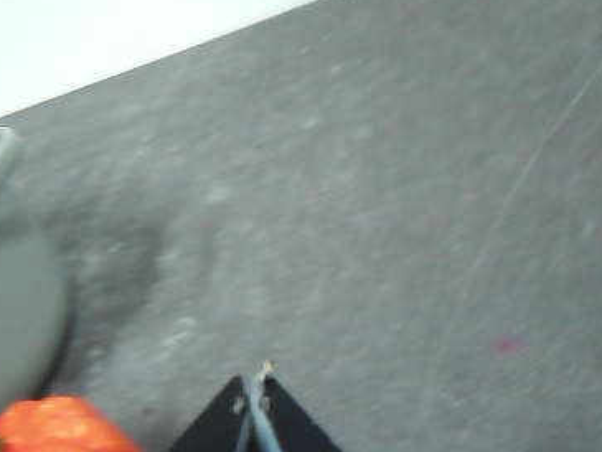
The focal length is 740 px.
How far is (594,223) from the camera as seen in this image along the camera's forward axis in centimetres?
32.8

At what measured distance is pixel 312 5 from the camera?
2.409ft

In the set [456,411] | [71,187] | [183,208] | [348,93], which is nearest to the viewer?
[456,411]

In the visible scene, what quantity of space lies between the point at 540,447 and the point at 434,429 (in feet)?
0.12

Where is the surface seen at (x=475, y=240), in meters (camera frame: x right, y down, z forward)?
(0.080, 0.007, 0.348)

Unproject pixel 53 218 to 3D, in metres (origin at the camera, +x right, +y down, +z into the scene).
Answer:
(-0.187, -0.006, 0.551)

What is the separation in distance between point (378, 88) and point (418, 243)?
0.19 m

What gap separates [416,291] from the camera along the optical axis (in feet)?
1.09

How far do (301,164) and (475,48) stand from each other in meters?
0.15

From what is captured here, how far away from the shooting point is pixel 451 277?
1.091 ft

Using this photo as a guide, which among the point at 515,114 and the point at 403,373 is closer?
the point at 403,373

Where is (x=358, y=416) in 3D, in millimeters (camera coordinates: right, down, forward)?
(22, 73, 286)

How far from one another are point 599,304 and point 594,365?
0.101 feet

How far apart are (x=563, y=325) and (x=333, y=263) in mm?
121

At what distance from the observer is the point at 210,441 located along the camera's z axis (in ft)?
0.33

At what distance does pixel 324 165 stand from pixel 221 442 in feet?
1.21

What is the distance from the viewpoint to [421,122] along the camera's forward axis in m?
0.46

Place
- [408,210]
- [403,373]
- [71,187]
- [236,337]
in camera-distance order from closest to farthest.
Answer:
[403,373] < [236,337] < [408,210] < [71,187]

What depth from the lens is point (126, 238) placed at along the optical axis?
1.572 feet

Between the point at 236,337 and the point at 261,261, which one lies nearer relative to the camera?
the point at 236,337

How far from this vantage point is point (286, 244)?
0.40m

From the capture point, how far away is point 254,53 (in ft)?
2.25
